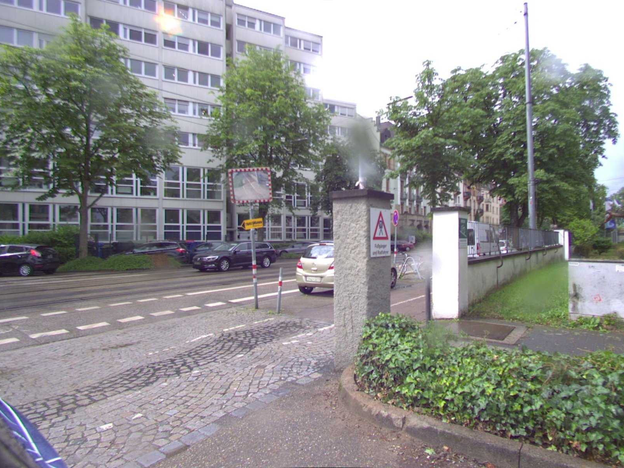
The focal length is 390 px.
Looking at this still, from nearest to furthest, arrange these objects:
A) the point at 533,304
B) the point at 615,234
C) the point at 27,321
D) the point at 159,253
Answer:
the point at 533,304
the point at 27,321
the point at 159,253
the point at 615,234

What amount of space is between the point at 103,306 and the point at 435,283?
25.7 feet

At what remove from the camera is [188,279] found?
15.9 m

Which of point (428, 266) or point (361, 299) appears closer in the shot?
point (428, 266)

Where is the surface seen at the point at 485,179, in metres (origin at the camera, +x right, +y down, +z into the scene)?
(16.60, -5.05, 36.39)

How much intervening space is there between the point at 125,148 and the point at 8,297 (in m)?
11.3

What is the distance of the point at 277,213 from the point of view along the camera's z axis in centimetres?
4291

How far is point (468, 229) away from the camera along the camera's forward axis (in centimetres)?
674

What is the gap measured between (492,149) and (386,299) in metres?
21.8

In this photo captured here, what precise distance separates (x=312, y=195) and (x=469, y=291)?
113 ft

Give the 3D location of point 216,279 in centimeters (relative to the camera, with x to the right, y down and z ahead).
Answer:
(-384, 179, 1595)

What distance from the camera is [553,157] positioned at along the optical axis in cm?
2800

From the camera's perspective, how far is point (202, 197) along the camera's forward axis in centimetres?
3586

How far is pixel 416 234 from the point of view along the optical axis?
181ft

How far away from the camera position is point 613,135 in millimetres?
28235

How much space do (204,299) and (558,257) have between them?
16888 millimetres

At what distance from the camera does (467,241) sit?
6.64 m

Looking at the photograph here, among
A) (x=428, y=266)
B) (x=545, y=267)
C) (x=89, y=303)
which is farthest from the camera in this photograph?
(x=545, y=267)

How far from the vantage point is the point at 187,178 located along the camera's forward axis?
35.4 metres

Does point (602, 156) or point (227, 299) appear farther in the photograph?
point (602, 156)

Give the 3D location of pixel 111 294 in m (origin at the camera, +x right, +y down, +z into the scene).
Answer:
(-5.90, 1.73, 11.77)

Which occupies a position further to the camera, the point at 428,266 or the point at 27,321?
the point at 27,321

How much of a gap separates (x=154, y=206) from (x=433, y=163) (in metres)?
25.8
